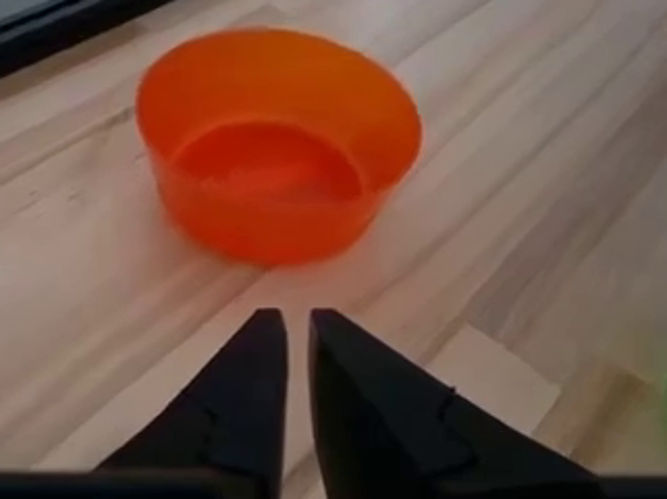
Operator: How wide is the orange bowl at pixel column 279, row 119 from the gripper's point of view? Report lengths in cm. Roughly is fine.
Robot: approx. 12 centimetres
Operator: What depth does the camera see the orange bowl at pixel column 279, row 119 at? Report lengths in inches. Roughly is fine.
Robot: approx. 13 inches
